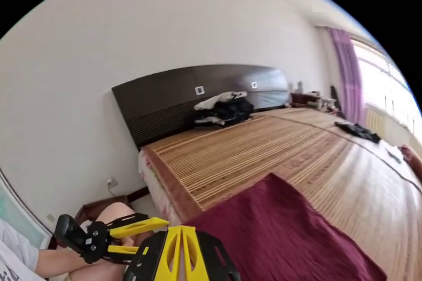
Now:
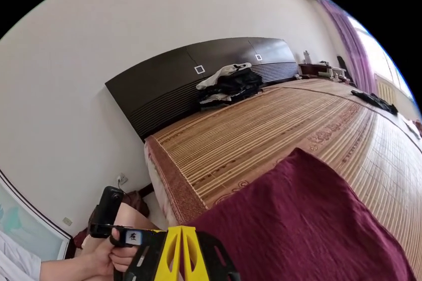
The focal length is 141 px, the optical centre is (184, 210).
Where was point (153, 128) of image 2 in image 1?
[148, 139]
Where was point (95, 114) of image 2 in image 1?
[97, 116]
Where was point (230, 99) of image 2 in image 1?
[223, 123]
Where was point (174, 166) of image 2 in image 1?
[174, 176]
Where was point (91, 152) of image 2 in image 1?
[86, 152]
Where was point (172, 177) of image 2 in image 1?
[173, 185]
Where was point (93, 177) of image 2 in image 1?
[84, 177]
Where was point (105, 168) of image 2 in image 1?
[97, 170]
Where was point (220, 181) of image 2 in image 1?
[213, 192]
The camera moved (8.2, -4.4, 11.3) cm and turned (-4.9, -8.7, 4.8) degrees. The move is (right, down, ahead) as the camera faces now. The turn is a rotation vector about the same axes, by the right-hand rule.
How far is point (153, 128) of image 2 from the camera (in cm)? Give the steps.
Match in image 1: (148, 139)
Lens distortion: too large to triangulate
Estimated depth ≈ 137.4 cm
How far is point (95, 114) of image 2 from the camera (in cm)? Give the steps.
Match in image 1: (97, 116)
Lens distortion: too large to triangulate
Estimated depth ≈ 117.9 cm
